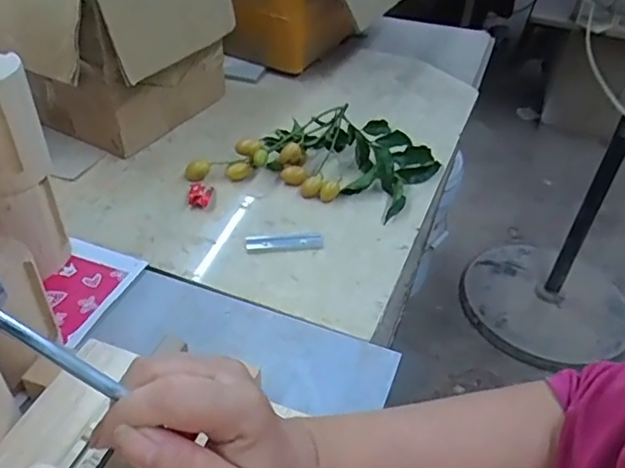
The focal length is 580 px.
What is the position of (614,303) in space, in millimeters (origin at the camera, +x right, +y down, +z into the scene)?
(801, 185, 1548)

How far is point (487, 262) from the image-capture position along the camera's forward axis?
1.59 metres

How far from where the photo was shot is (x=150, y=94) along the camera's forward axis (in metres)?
0.70

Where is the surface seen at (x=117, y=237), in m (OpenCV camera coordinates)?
(-0.205, 0.004, 0.603)

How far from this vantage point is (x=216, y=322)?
525 millimetres

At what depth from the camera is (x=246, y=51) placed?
0.90 meters

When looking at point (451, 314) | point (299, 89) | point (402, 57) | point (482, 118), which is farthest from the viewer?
point (482, 118)

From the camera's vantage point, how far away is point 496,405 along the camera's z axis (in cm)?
33.2

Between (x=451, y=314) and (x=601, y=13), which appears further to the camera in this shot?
(x=601, y=13)

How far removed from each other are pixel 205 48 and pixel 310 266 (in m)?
0.36

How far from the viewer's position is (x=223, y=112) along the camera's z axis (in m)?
0.80

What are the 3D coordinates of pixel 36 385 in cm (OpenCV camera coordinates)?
(-21.0, 11.6, 43.4)

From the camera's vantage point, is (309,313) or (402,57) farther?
(402,57)

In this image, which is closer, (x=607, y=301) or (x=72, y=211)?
(x=72, y=211)

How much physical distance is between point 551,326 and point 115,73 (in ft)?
3.98

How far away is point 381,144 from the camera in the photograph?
0.67 meters

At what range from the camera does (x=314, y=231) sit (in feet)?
2.01

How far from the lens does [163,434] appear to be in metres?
0.23

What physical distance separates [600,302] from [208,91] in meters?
1.24

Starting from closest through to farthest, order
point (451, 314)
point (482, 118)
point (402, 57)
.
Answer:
point (402, 57) < point (451, 314) < point (482, 118)

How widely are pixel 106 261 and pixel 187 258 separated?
7.9cm

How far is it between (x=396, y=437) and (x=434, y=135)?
0.51m

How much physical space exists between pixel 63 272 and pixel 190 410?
384mm
